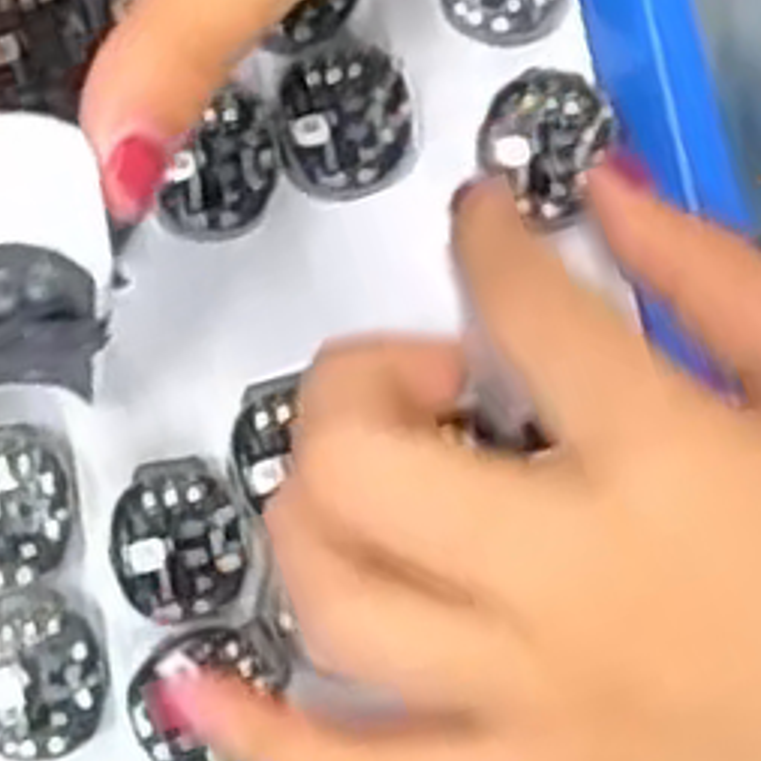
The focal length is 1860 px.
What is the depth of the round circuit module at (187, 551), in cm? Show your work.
Opposite edges: (181, 458), (181, 624)
Physical size ≈ 3.0 cm
Size in pixels = 624 - 458 = 166 px
Distance = focal length × physical size / size in pixels = 1860 × 3.0 / 166 = 33.6 cm
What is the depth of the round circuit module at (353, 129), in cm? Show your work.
Opposite edges: (344, 36), (343, 200)
Physical size ≈ 3.1 cm
Size in pixels = √((344 - 343)² + (200 - 36)²) = 164 px
Distance = focal length × physical size / size in pixels = 1860 × 3.1 / 164 = 35.2 cm
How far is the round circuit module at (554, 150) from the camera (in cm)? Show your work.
Opposite edges: (593, 83), (529, 216)
Physical size ≈ 2.8 cm
Size in pixels = √((593 - 529)² + (216 - 83)²) = 148 px
Distance = focal length × physical size / size in pixels = 1860 × 2.8 / 148 = 35.2 cm
